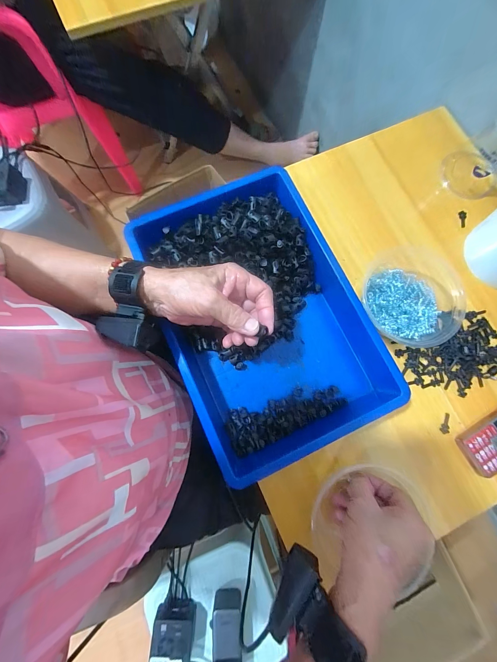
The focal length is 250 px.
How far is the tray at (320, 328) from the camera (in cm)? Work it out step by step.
Endpoints: (198, 194), (324, 446)
Actual size ≈ 39.8 cm
Apparent size = √((324 - 198)² + (446 - 194)²) = 282 px
Distance = focal length × actual size / apparent size = 250 × 39.8 / 282 = 35.3 cm
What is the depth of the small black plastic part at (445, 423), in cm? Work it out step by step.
Endpoints: (445, 413), (445, 434)
Actual size ≈ 3.1 cm
Apparent size = 434 - 413 = 21 px
Distance = focal length × actual size / apparent size = 250 × 3.1 / 21 = 36.9 cm
